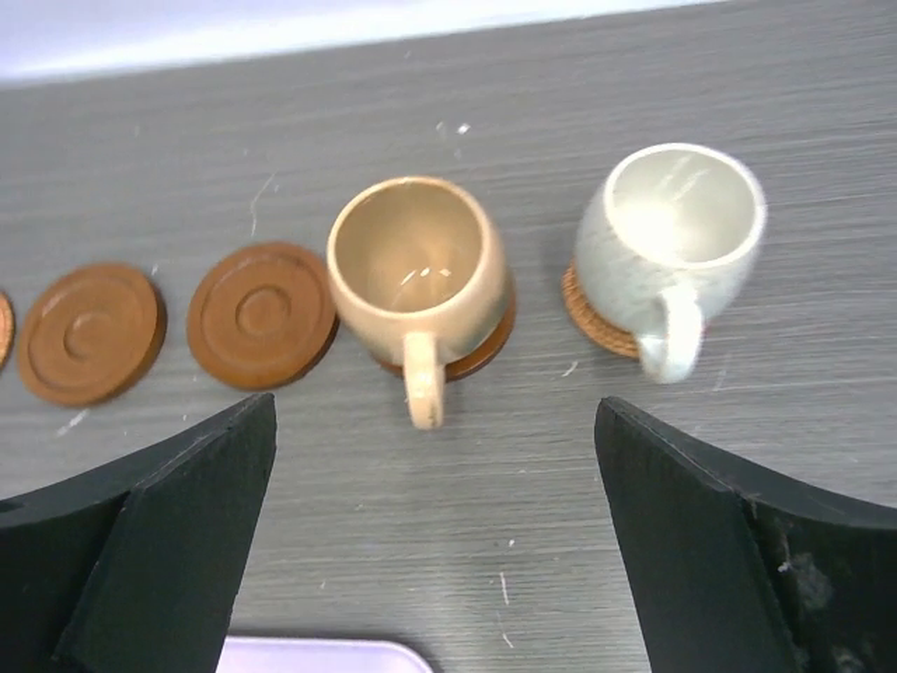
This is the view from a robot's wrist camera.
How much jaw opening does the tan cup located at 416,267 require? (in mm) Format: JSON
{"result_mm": 89}
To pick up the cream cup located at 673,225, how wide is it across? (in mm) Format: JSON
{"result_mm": 90}
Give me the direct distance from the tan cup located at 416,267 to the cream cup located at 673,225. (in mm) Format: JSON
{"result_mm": 161}
